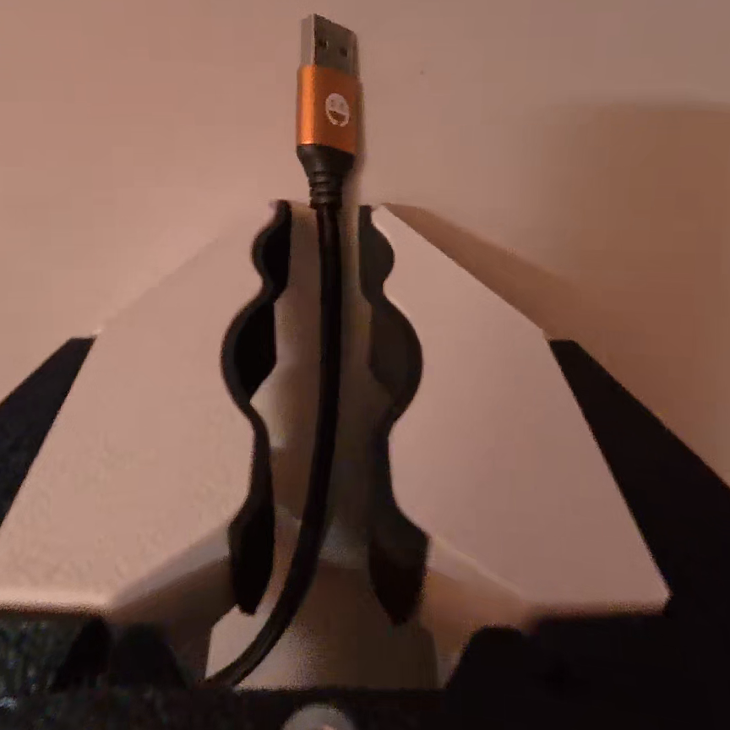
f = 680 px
| depth order the spot at pixel (x=132, y=398) vs the spot at pixel (x=414, y=710) - farther | spot at pixel (x=132, y=398) |
| depth order the spot at pixel (x=721, y=132) vs the spot at pixel (x=229, y=299) - farther | spot at pixel (x=721, y=132) |
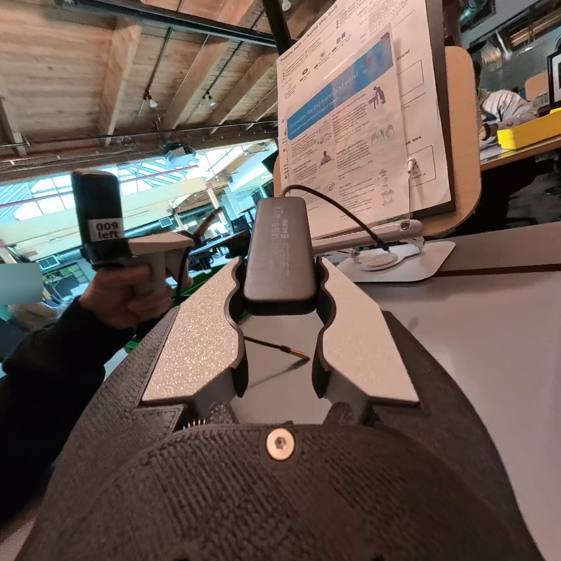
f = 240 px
| depth order the spot at pixel (x=312, y=75) vs the spot at pixel (x=516, y=320) - farther | spot at pixel (x=312, y=75) |
| depth order the spot at pixel (x=410, y=257) vs the spot at pixel (x=129, y=106) - farther | spot at pixel (x=129, y=106) |
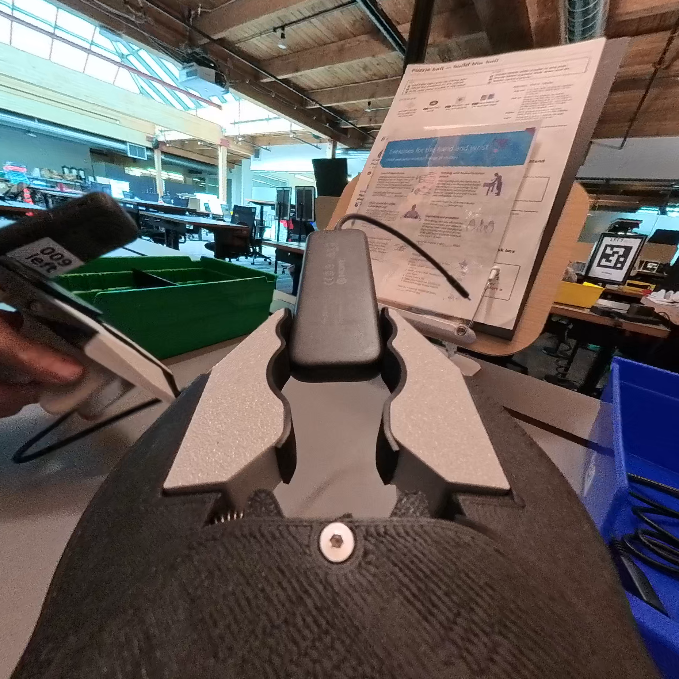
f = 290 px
| depth order the spot at pixel (x=113, y=220) vs the spot at pixel (x=38, y=48) - farther | spot at pixel (x=38, y=48) |
| depth order the spot at pixel (x=240, y=54) vs the spot at pixel (x=469, y=467) - farther | spot at pixel (x=240, y=54) |
